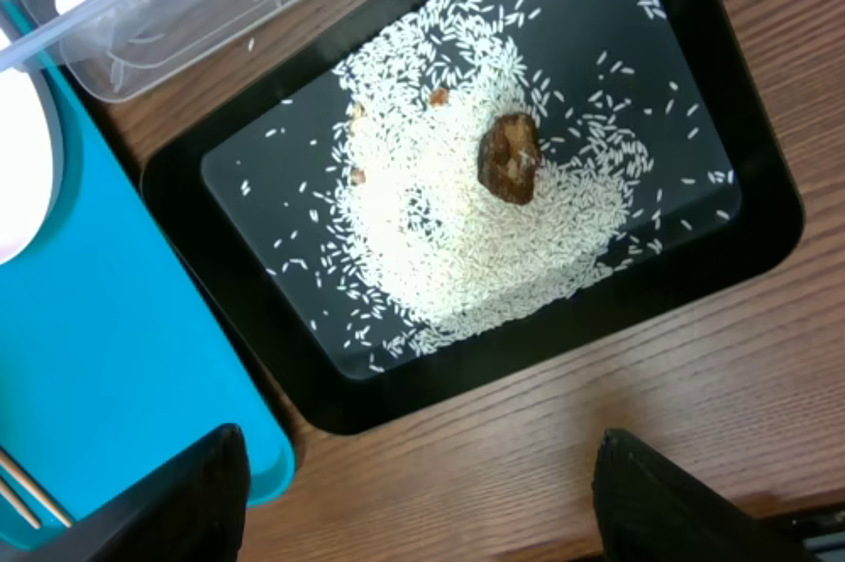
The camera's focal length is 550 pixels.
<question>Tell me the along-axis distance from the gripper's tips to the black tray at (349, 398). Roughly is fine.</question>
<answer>8 inches.</answer>
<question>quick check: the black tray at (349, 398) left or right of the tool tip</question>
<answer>Left.</answer>
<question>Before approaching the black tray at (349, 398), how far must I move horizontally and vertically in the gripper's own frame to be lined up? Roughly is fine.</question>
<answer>Left 2 inches and down 6 inches.</answer>
